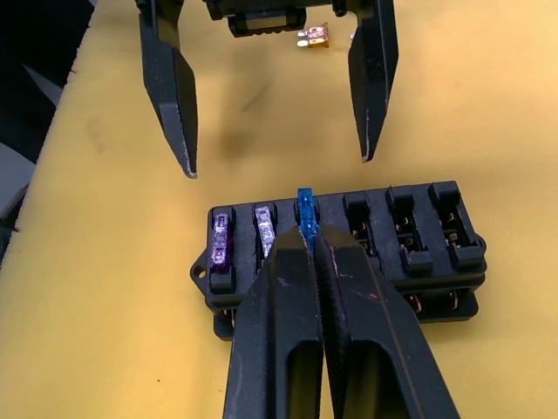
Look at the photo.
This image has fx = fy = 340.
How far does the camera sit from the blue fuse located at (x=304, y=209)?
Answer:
~11.0 centimetres
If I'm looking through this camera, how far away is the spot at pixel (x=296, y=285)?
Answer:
~6.7 centimetres
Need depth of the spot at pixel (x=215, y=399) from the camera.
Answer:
~11.8 centimetres
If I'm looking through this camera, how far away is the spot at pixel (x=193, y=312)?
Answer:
~13.4 centimetres
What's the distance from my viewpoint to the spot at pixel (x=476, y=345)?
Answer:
~11.7 centimetres
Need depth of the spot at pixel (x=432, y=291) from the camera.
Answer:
~11.0 centimetres
